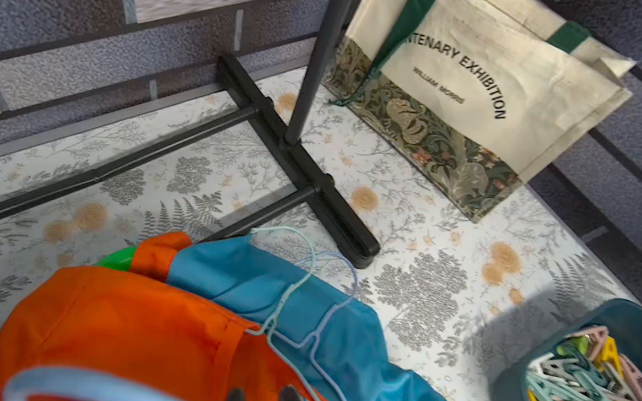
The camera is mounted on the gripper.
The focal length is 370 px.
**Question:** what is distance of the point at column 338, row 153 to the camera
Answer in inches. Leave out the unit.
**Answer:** 24.0

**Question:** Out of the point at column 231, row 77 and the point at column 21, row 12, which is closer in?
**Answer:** point at column 21, row 12

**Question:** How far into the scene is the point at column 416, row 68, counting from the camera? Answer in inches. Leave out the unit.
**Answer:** 22.2

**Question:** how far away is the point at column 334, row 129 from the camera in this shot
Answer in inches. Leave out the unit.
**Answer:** 25.0

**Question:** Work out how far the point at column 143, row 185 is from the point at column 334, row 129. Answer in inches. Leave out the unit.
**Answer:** 12.7

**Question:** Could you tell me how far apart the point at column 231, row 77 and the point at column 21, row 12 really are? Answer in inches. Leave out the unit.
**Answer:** 11.5

